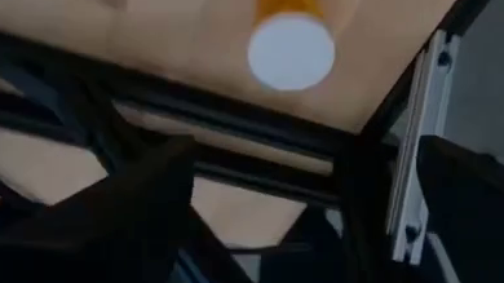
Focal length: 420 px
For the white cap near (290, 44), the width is 1.7 in.
